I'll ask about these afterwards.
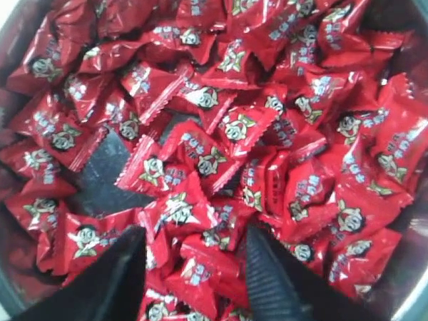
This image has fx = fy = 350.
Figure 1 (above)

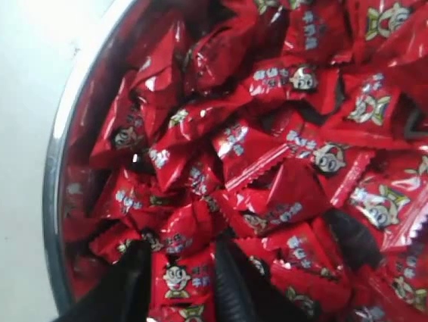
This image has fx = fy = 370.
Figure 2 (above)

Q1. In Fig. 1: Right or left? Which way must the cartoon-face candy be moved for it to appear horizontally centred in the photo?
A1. left

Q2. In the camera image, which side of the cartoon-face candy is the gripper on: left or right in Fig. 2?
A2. left

